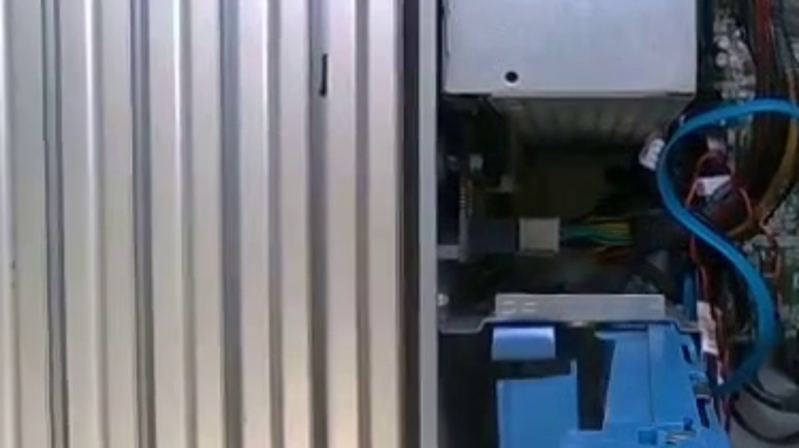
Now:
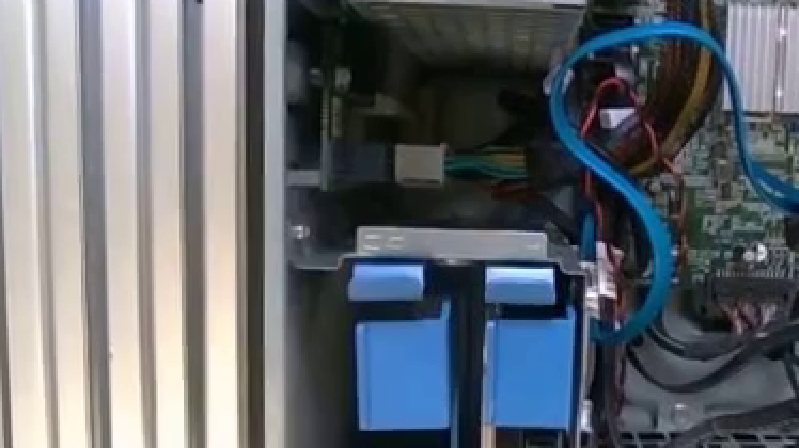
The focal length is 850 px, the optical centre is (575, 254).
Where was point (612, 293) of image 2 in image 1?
[713, 350]
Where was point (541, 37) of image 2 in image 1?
[646, 118]
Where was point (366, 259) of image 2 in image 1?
[504, 322]
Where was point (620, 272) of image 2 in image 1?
[722, 329]
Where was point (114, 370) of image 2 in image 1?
[249, 431]
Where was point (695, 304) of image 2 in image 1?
[788, 358]
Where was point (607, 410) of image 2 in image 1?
out of view
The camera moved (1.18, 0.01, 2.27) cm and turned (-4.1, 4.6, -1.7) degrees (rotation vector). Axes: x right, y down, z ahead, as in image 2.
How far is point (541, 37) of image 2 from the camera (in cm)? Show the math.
In image 1: (646, 118)
Lens distortion: small
Without the rotation = (646, 118) rotated by (4.1, -4.6, 1.7) degrees = (583, 57)
Parallax in x = 583 - 541 = 42 px
Pixels from centre = 583 - 575 = 8 px
Depth = (focal length * move right - pixels from centre * move ahead) / parallax = (850 * 1.18 - 8 * 2.27) / 42 = (1003 - 18.16) / 42 = 984.84 / 42 = 23.4 cm
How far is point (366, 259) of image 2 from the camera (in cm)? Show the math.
In image 1: (504, 322)
Lens distortion: small
Without the rotation = (504, 322) rotated by (4.1, -4.6, 1.7) degrees = (434, 258)
Parallax in x = 434 - 366 = 68 px
Pixels from centre = 434 - 575 = -141 px
Depth = (focal length * move right - pixels from centre * move ahead) / parallax = (850 * 1.18 - (-141) * 2.27) / 68 = (1003 - (-320.07)) / 68 = 1323.07 / 68 = 19.5 cm
